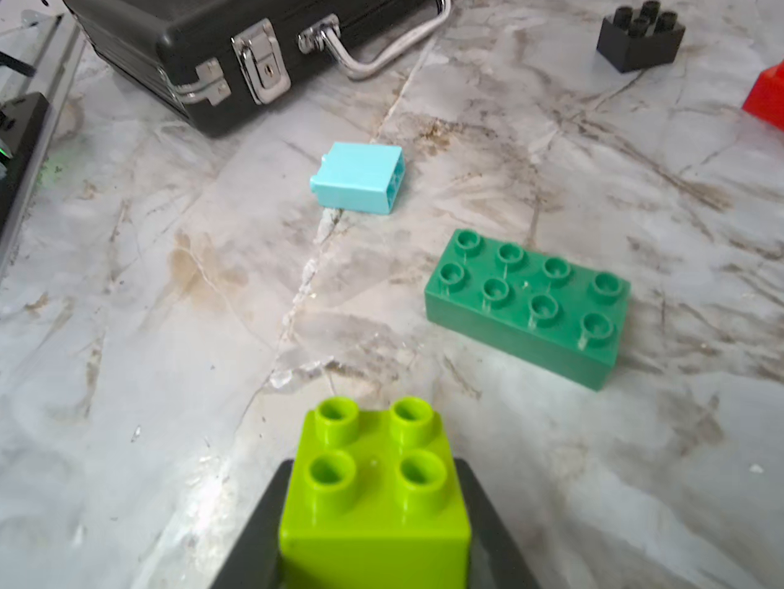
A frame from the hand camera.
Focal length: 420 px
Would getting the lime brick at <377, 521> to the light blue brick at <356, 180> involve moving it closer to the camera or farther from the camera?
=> farther
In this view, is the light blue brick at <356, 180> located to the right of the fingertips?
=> no
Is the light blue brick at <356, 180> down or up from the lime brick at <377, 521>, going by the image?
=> up
